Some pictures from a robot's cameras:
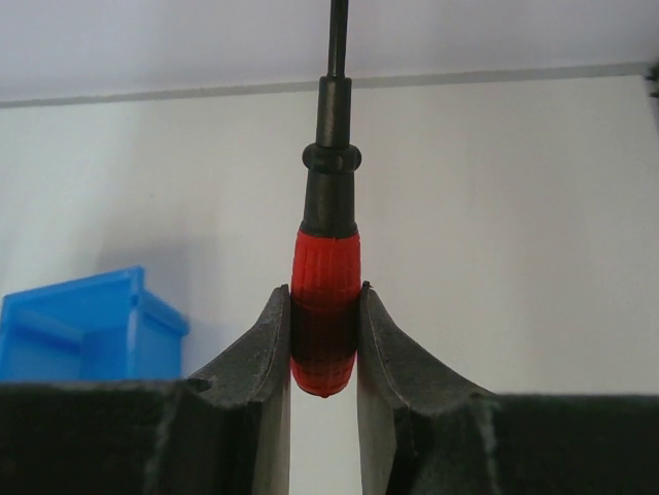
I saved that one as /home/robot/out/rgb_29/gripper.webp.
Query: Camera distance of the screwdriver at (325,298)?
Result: roughly 129 millimeters
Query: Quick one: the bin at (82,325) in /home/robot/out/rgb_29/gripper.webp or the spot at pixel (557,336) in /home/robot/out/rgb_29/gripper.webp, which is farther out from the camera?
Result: the bin at (82,325) in /home/robot/out/rgb_29/gripper.webp
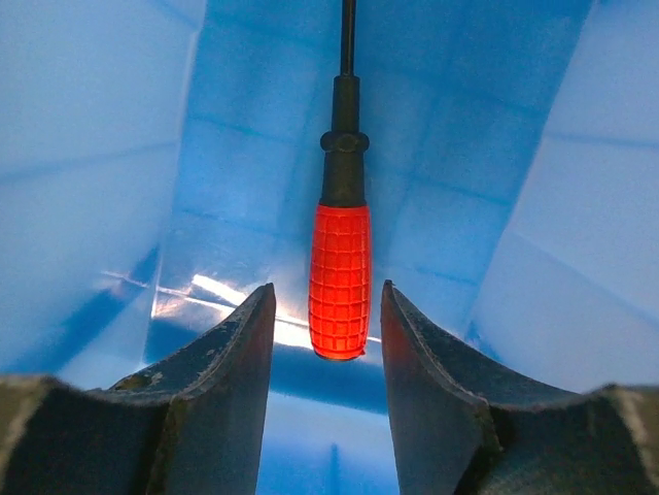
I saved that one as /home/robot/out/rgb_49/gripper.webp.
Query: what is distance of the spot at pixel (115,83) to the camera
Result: roughly 103 millimeters
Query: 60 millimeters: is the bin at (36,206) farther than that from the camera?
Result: yep
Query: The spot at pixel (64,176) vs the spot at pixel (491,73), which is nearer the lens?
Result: the spot at pixel (64,176)
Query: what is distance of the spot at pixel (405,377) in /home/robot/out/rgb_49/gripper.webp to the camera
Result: roughly 98 millimeters
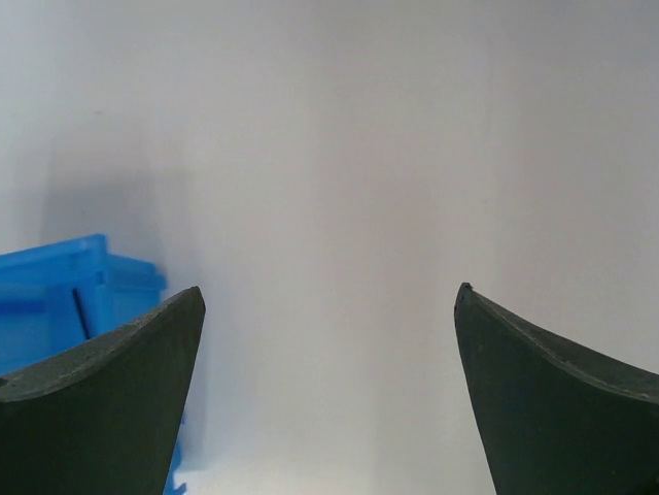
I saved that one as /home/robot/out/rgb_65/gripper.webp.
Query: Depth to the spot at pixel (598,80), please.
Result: roughly 447 millimeters
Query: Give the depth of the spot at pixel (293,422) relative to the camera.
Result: roughly 435 millimeters
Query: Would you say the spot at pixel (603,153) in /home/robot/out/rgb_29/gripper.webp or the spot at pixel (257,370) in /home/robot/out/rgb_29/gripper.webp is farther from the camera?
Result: the spot at pixel (603,153) in /home/robot/out/rgb_29/gripper.webp
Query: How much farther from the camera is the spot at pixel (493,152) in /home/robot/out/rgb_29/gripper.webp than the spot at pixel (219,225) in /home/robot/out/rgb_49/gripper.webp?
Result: 389 millimeters
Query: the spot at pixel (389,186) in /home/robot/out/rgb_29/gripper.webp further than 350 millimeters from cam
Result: yep
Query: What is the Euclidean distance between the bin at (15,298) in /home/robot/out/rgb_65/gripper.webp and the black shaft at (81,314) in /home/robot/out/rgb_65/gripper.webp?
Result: roughly 61 millimeters
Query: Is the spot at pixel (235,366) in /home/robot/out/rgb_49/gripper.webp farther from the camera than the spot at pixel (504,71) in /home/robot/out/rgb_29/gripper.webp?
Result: nope
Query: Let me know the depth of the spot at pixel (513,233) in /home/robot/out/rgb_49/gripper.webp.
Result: roughly 166 millimeters
